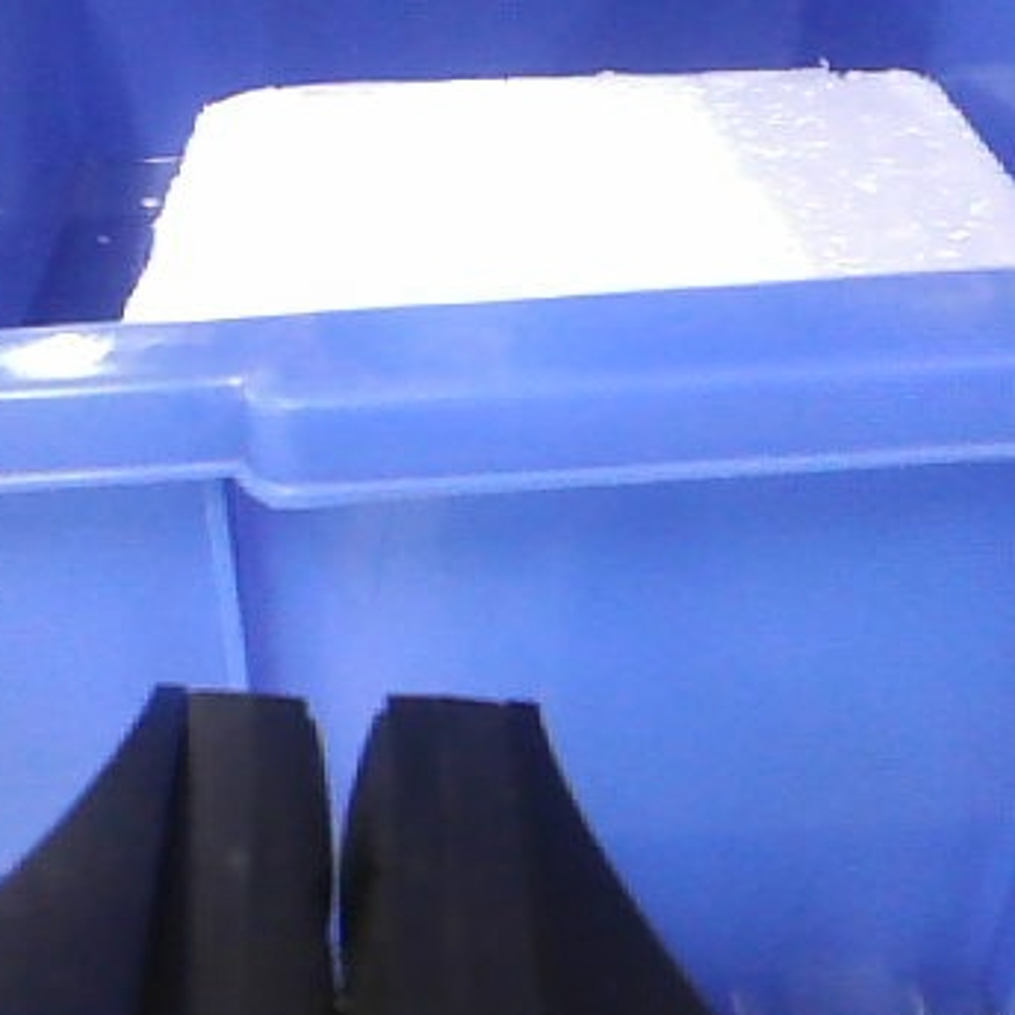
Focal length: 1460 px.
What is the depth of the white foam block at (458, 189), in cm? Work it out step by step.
Actual span ≈ 24.2 cm
Endpoints: (162, 208), (990, 156)
Apparent span = √((990 − 162)² + (208 − 156)²) = 830 px
Depth = focal length × actual span ÷ apparent span = 1460 × 24.2 ÷ 830 = 42.6 cm
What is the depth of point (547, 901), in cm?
9.0
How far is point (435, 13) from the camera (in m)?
0.598
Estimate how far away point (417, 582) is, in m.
0.207
